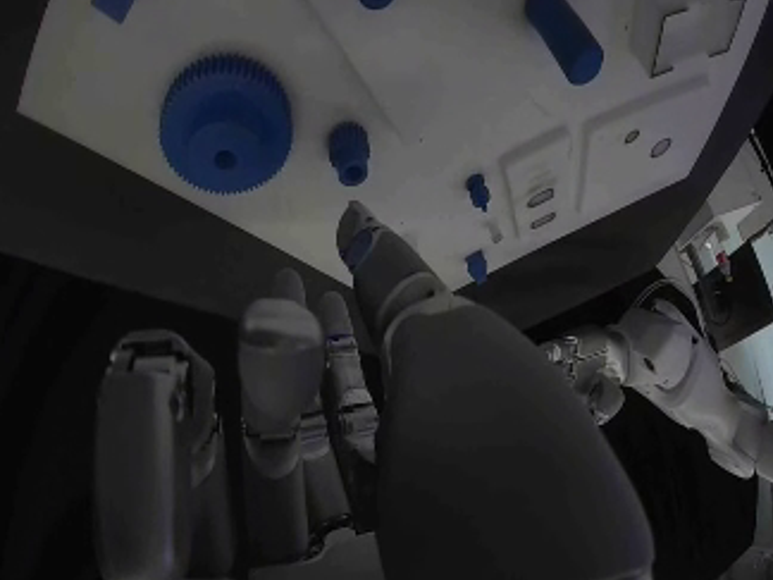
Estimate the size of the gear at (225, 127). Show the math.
Actual size: about 5.3 cm
Edge pixels: (225, 51), (225, 194)
Size in pixels = 194 - 51 = 143 px
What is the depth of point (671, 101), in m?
0.169
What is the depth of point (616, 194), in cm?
27.4
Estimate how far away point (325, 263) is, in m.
0.253
